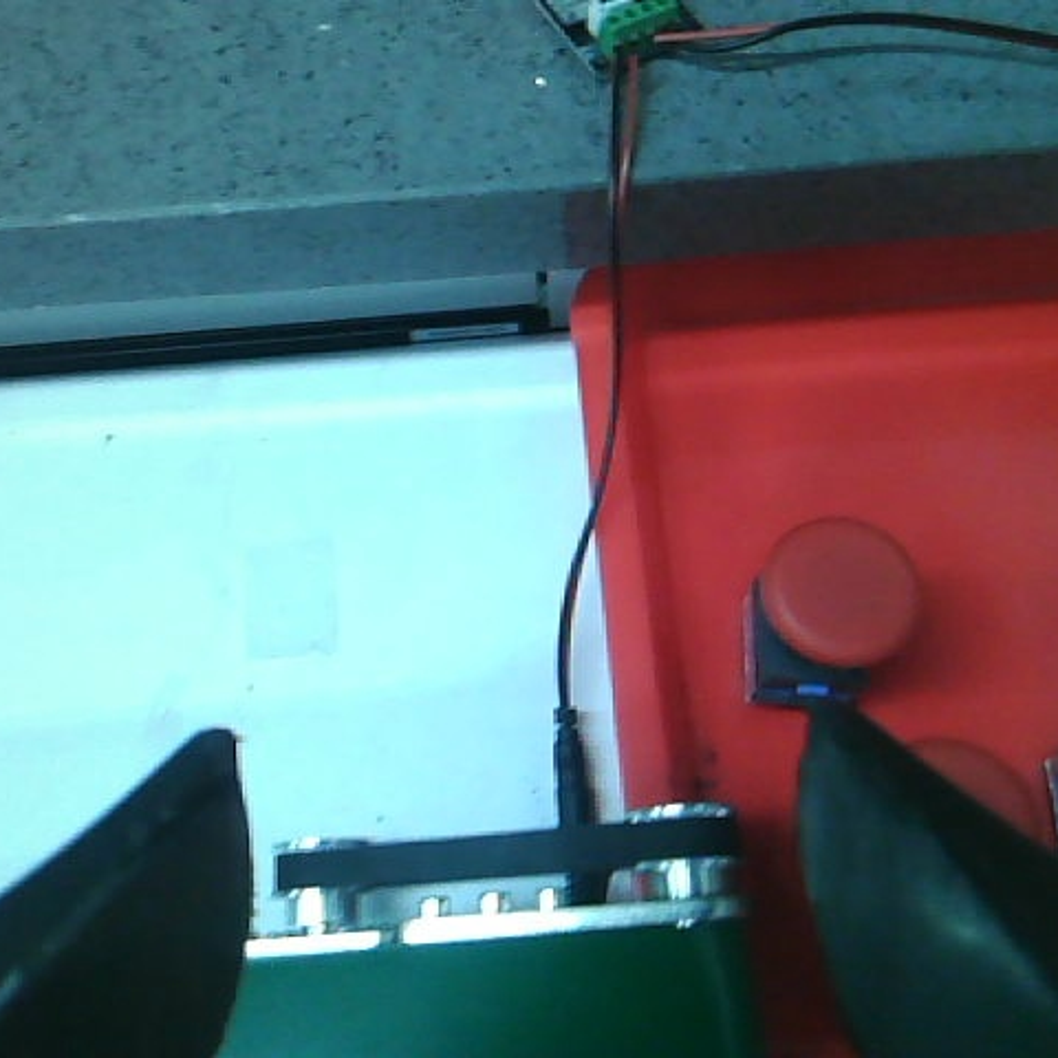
Q: How wide does the red button at column 838, row 585 measure, in centimeters?
A: 4
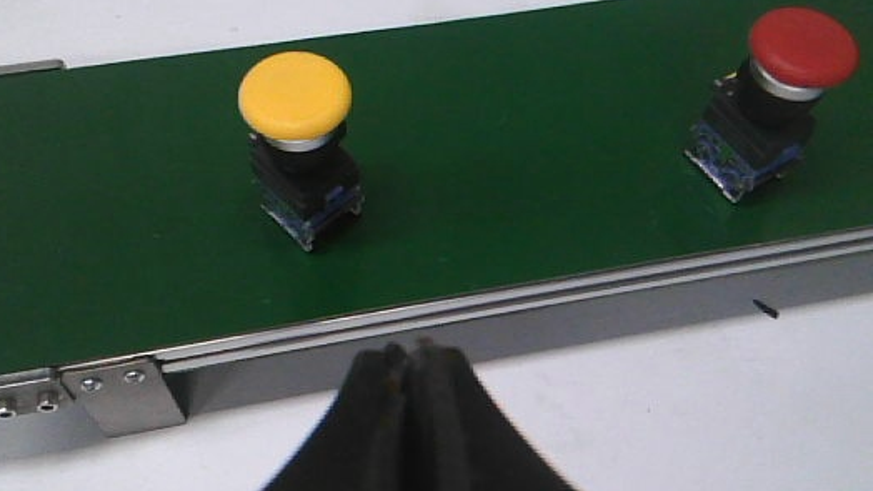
Q: How wide does the yellow button at column 294, row 94 measure, in centimeters?
A: 4
